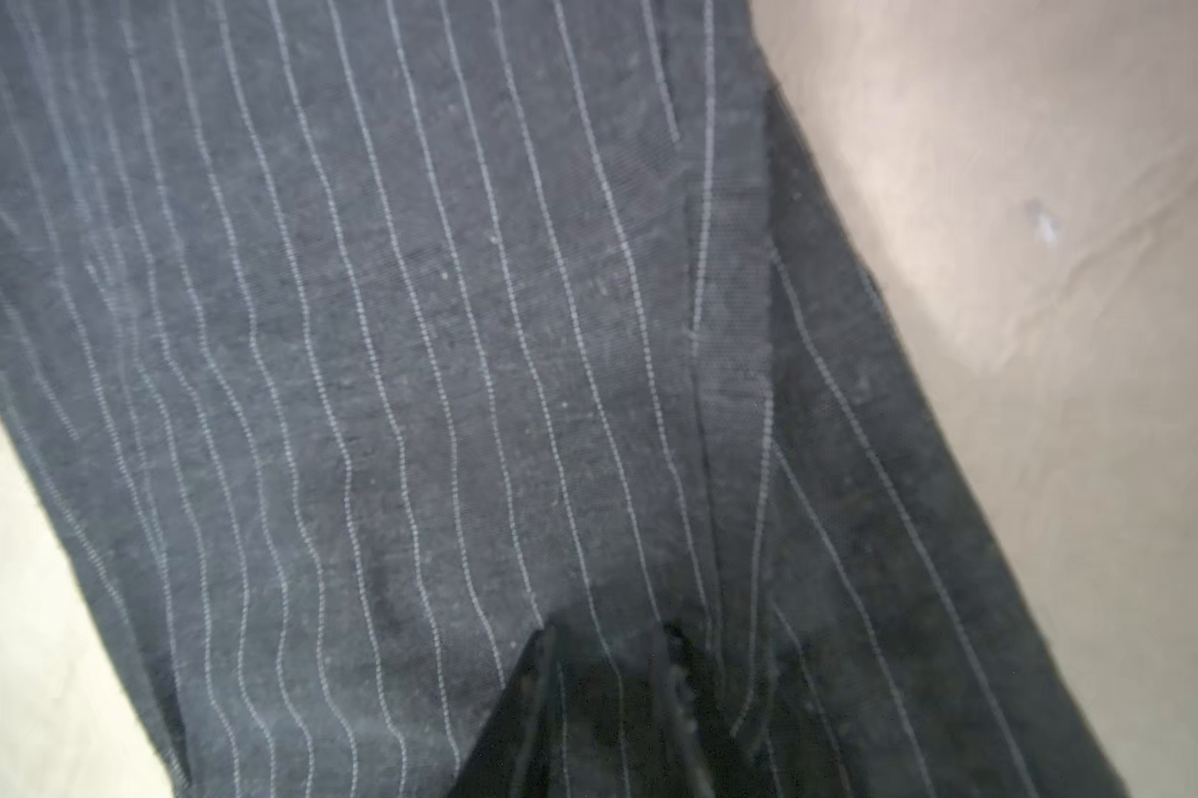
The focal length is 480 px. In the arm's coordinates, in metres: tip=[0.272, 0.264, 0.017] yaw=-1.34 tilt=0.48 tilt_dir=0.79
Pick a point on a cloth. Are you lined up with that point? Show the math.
Cloth: pixel (410, 302)
Going straight down, the gripper lands at: (612, 637)
Error right in the picture: about -0.039 m
Error up in the picture: about 0.067 m
Picture right, in the arm's axes = (cos(yaw), sin(yaw)) = (cos(-1.34), sin(-1.34)) = (0.229, -0.973)
Picture up, in the arm's axes = (-sin(yaw), cos(yaw)) = (0.973, 0.229)
Move = error right * picture right + error up * picture up = -0.039 * (0.229, -0.973) + 0.067 * (0.973, 0.229) = (0.056, 0.053) m
Goal = tip + move = (0.272, 0.264) + (0.056, 0.053) = (0.328, 0.317) m
Distance to move = sqrt(0.056^2 + 0.053^2) = 0.077 m
Lined up (within 0.02 m)? 0.077 >= 0.02, so no
